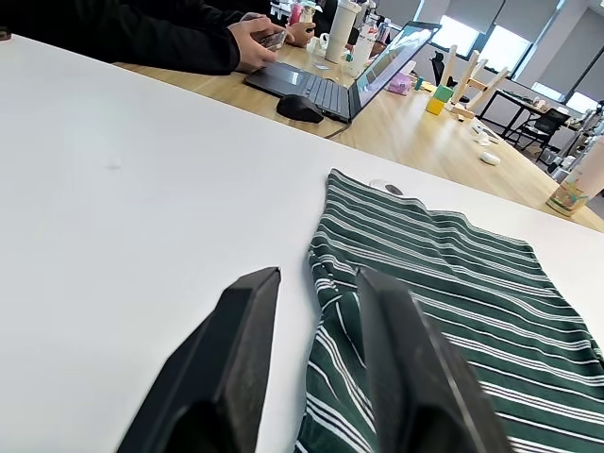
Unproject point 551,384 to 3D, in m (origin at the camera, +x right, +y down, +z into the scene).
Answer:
(0.191, 0.109, 0.223)

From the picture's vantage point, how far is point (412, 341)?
6.2 centimetres

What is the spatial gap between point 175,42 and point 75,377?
550 mm

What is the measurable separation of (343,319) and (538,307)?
0.766 ft

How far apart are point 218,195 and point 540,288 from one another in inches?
14.32

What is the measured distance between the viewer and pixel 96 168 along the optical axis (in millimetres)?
244

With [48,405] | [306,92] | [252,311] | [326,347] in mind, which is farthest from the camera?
[306,92]

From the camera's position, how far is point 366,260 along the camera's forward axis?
0.861 ft

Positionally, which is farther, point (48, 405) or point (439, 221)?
point (439, 221)

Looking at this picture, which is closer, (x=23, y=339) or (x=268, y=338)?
(x=268, y=338)

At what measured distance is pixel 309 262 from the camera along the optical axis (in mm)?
243

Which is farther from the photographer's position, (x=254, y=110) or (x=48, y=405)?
(x=254, y=110)

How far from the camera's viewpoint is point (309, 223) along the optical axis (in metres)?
0.284

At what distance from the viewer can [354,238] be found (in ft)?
0.926

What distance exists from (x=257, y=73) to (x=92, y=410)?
628 mm

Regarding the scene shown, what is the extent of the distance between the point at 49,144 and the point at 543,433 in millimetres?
443

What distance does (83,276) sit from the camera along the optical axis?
0.176 m

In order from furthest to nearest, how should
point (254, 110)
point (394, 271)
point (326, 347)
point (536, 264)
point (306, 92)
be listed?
point (306, 92)
point (254, 110)
point (536, 264)
point (394, 271)
point (326, 347)

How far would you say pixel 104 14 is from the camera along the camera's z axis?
43.7 centimetres

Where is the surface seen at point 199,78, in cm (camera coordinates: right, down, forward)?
(-18.9, -29.0, 49.7)

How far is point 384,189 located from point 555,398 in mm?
271

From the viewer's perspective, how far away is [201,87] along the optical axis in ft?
1.536

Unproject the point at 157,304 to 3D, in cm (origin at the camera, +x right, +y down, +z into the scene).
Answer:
(-9.4, 3.7, 17.8)
